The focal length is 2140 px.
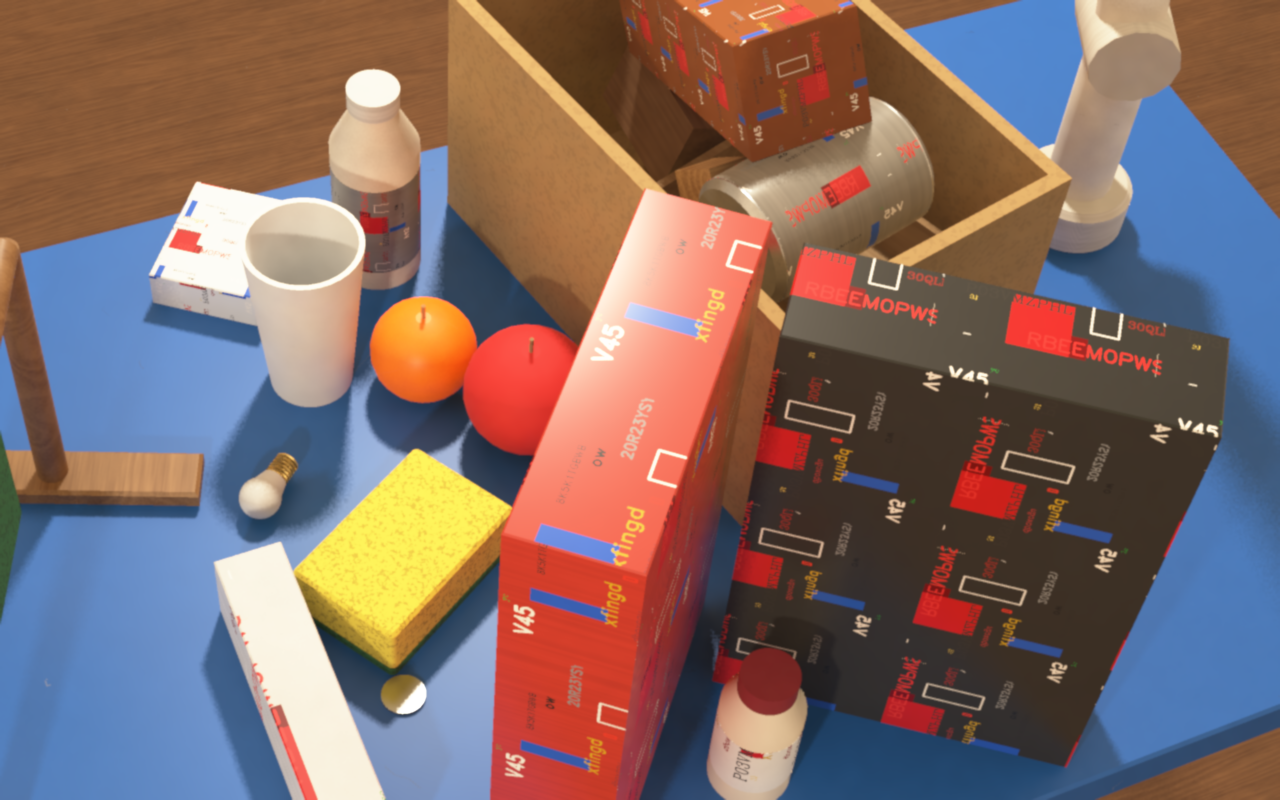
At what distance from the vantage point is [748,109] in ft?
3.617

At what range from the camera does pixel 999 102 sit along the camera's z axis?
4.692ft

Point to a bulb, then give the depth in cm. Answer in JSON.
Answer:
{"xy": [267, 488], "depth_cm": 116.3}

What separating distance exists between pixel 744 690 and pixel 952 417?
0.186 meters

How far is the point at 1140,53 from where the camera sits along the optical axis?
122.1 centimetres

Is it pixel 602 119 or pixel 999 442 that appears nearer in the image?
pixel 999 442

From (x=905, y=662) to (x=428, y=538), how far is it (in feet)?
0.844

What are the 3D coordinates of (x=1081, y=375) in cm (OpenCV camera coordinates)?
(18.8, -1.0, 91.1)

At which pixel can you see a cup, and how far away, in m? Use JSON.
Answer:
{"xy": [306, 314], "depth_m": 1.152}

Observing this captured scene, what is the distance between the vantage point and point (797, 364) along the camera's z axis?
3.030 ft

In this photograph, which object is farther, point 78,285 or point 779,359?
point 78,285

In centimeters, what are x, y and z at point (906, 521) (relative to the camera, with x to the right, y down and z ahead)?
(12.3, 5.6, 98.9)

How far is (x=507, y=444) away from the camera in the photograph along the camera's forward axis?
118.6 cm

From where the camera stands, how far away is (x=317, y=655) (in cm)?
107.2

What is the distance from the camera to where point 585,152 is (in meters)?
1.153

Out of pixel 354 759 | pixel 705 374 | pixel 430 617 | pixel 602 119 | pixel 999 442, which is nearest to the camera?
pixel 705 374

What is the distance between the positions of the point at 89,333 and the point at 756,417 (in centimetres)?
40.4

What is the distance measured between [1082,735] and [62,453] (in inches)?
22.26

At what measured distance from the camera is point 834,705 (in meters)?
1.123
